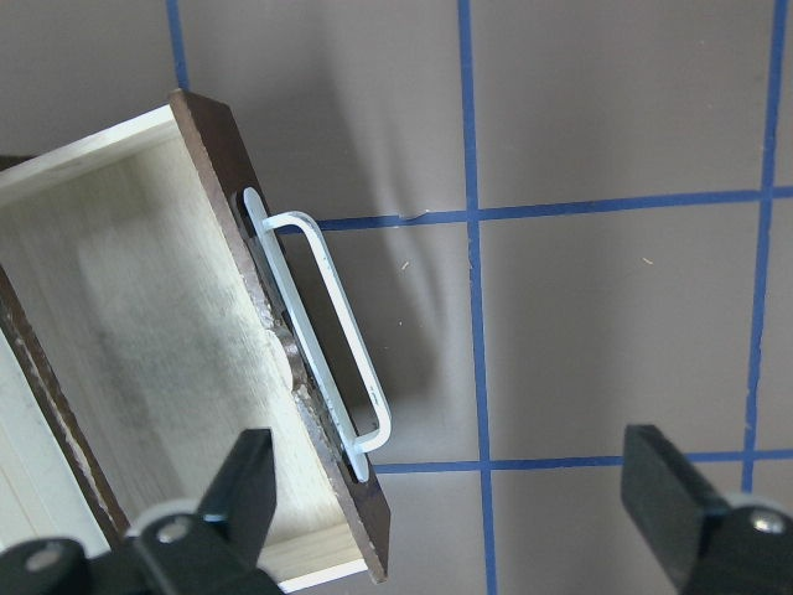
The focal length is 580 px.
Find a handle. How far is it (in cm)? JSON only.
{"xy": [356, 445], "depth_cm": 38.1}
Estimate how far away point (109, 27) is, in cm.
47.8
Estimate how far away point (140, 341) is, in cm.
44.3
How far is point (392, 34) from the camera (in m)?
0.463
